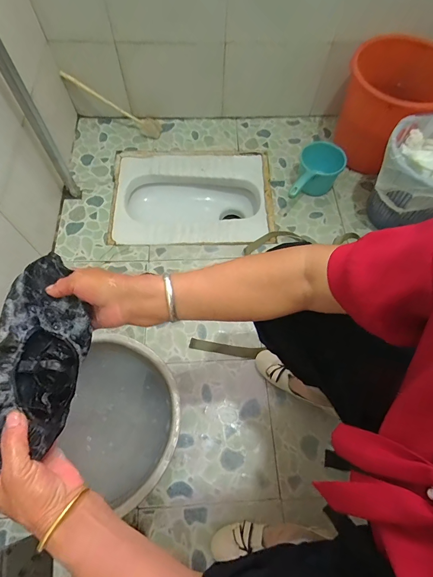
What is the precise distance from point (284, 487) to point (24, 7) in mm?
1393

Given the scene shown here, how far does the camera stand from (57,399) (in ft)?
1.195

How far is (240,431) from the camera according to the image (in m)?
0.728

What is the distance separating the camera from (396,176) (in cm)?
74.6

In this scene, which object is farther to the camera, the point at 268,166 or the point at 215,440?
the point at 268,166

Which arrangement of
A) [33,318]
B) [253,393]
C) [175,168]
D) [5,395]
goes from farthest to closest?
1. [175,168]
2. [253,393]
3. [33,318]
4. [5,395]

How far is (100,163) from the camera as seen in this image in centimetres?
108.3

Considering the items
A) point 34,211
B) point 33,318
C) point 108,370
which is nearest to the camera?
point 33,318

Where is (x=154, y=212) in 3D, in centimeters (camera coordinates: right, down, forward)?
(-20.5, -25.1, 103.7)

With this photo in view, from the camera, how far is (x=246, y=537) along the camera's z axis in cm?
60.5

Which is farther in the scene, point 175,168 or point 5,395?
point 175,168

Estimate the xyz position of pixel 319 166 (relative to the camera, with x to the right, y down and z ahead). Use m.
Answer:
(0.330, -0.393, 1.013)

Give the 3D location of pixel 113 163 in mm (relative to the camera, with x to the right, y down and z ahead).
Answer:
(-359, -434, 1093)

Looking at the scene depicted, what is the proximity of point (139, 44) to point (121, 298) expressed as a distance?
61.63 inches

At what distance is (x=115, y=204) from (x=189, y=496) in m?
0.831

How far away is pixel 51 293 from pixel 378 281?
0.349m

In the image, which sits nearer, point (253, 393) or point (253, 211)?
point (253, 393)

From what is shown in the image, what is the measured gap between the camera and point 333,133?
1139 millimetres

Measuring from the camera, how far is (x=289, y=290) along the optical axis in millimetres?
345

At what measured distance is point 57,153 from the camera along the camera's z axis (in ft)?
2.809

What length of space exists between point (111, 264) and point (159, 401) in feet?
1.377

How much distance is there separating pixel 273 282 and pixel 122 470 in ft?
1.741

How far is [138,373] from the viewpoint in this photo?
0.708 metres
